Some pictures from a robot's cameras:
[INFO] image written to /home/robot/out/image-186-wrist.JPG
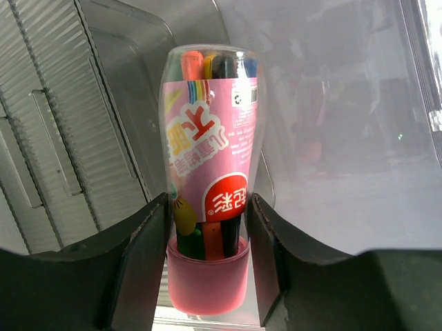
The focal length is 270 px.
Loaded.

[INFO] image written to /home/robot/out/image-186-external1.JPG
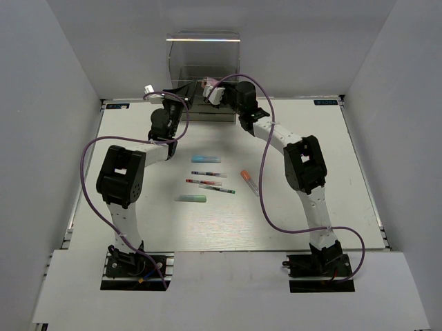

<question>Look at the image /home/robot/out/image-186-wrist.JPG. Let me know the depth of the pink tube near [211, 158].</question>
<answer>11.4 centimetres.</answer>
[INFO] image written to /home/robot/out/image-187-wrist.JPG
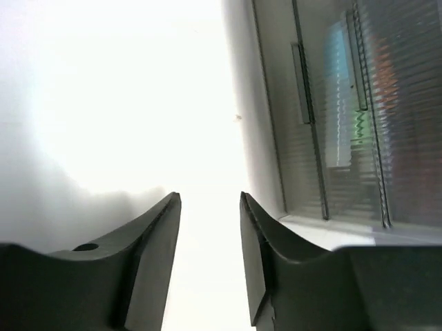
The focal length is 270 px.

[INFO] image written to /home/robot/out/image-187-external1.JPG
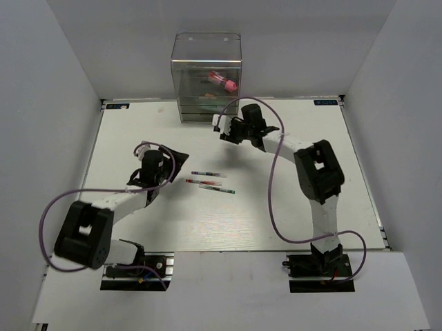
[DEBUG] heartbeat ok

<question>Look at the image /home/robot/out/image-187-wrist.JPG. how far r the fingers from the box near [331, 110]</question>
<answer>12.2 centimetres.</answer>
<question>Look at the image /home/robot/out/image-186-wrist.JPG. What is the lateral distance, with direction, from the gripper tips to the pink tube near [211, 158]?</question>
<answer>Right by 0.2 centimetres.</answer>
